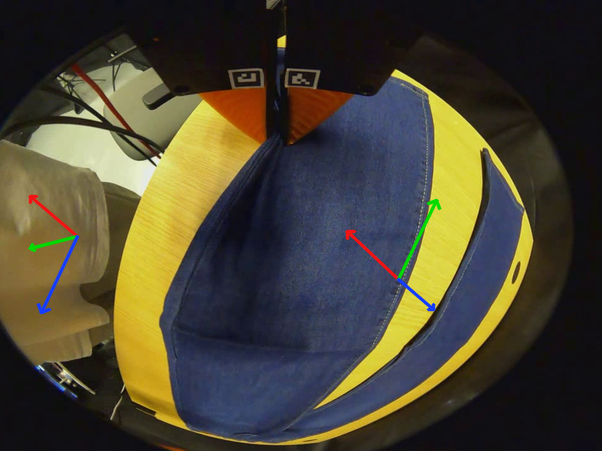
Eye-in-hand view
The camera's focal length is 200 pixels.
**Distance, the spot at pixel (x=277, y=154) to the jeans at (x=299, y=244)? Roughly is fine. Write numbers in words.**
seven centimetres

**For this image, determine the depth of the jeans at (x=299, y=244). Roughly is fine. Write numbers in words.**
thirteen centimetres

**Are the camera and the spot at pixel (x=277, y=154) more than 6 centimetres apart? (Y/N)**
Y

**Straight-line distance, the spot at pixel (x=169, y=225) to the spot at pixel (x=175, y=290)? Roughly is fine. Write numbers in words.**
six centimetres

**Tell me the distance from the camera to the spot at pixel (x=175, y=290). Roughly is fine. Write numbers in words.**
twelve centimetres

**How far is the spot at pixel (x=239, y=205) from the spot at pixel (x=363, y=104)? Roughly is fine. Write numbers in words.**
fourteen centimetres

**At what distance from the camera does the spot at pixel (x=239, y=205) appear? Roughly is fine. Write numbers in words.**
twelve centimetres

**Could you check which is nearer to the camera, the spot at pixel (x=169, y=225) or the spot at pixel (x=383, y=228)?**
the spot at pixel (x=169, y=225)

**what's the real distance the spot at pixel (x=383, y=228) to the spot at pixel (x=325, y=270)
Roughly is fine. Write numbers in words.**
six centimetres

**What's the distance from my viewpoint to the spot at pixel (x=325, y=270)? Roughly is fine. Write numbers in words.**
fourteen centimetres

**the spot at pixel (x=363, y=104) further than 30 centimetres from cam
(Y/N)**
N

